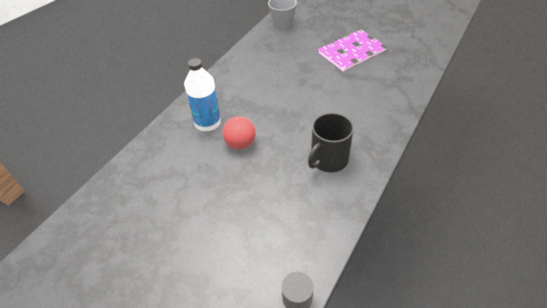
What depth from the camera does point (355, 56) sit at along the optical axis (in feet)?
4.08

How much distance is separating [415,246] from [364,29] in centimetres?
79.6

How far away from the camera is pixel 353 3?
145.8 centimetres

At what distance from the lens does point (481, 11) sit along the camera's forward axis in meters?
2.54

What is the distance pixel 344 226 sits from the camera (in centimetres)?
87.6

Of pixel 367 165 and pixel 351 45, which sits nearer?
pixel 367 165

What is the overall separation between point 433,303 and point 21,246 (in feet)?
3.99

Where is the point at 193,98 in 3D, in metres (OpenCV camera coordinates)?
(-0.189, -0.133, 0.994)

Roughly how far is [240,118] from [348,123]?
25.3 centimetres

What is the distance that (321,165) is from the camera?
3.161ft

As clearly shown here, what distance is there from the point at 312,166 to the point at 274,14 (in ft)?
2.01

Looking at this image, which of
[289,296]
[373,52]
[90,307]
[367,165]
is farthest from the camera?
[373,52]

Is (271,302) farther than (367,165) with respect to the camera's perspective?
No

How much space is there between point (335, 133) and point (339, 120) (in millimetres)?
46

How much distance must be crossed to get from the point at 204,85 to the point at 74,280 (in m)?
0.49

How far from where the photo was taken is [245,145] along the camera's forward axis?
3.270 feet

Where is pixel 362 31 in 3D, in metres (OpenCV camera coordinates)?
(0.282, -0.388, 1.327)

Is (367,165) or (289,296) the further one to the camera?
(367,165)

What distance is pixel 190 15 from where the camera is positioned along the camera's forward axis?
104.07 inches

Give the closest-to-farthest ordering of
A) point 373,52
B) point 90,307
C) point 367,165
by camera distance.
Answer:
1. point 90,307
2. point 367,165
3. point 373,52

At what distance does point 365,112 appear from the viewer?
1.10m

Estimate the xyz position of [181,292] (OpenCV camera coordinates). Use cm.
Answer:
(-17.5, 26.3, 79.6)

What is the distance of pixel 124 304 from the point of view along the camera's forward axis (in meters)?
0.78
